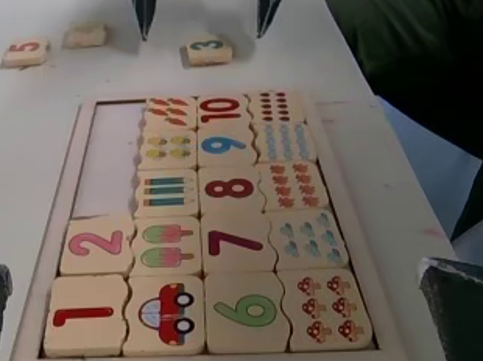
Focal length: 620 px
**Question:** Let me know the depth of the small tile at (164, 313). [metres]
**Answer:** 0.217 metres.

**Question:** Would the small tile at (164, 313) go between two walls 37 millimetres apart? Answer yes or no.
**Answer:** yes

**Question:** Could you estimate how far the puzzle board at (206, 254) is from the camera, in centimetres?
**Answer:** Maybe 24.0 centimetres.

